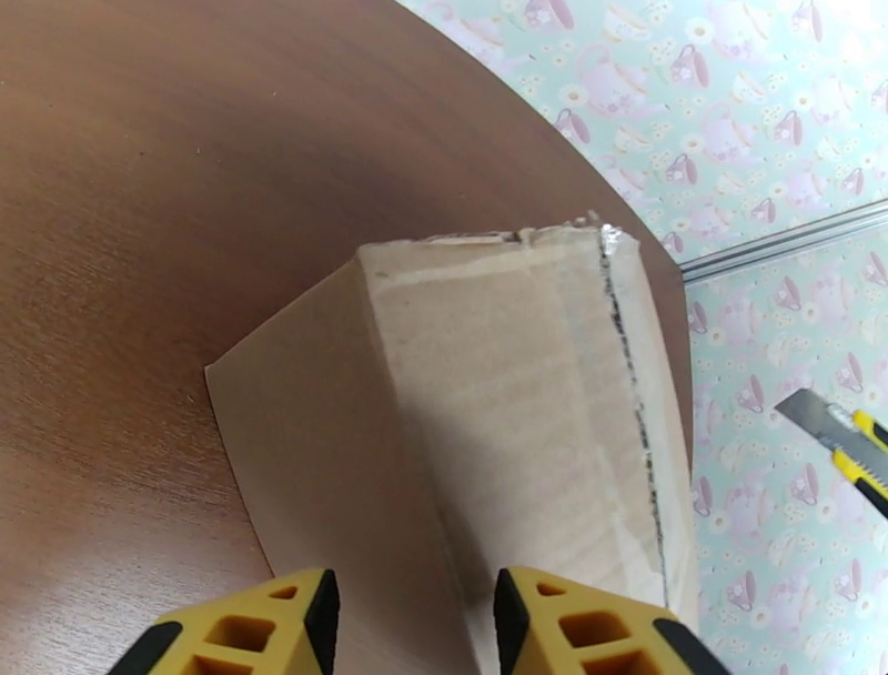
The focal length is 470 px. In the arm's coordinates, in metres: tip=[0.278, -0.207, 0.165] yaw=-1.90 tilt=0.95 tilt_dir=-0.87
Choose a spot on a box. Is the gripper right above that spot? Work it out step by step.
Box: pixel (457, 413)
Going straight down, the gripper lands at: (415, 574)
Gap right in the image ≈ 0.000 m
Gap up in the image ≈ 0.036 m
Image right, in the arm's axes = (cos(yaw), sin(yaw)) = (cos(-1.90), sin(-1.90)) = (-0.323, -0.946)
Image up, in the arm's axes = (-sin(yaw), cos(yaw)) = (0.946, -0.323)
Move = gap right × image right + gap up × image up = 0.000 × (-0.323, -0.946) + 0.036 × (0.946, -0.323) = (0.034, -0.012) m
New position = tip + move = (0.278, -0.207) + (0.034, -0.012) = (0.312, -0.219) m
Distance to move = √(0.034² + (-0.012)²) = 0.036 m
Lined up (within 0.02 m)? 0.036 ≥ 0.02, so no
